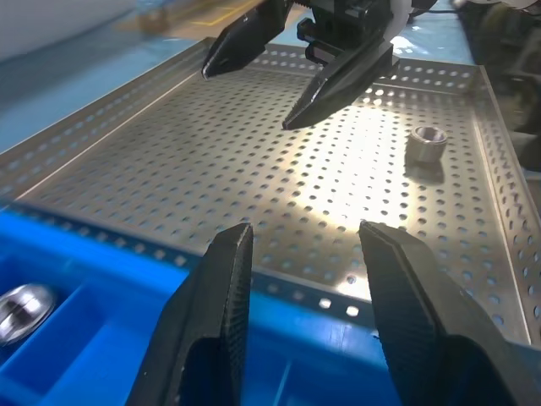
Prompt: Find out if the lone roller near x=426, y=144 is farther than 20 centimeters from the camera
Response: Yes.

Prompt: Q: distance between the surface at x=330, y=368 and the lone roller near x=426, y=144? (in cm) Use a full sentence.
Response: A string stretched from the surface at x=330, y=368 to the lone roller near x=426, y=144 would measure 24.8 centimeters.

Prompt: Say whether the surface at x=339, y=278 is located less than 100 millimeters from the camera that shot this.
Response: No.

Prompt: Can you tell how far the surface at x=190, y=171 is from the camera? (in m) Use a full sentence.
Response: From where the picture was taken, the surface at x=190, y=171 is about 0.321 meters away.

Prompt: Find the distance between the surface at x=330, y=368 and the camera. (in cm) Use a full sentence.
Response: The surface at x=330, y=368 appears at a camera distance of 13.5 centimeters.

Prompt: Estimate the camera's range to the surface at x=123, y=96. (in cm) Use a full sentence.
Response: Measured from the camera, the surface at x=123, y=96 is 38.7 centimeters away.

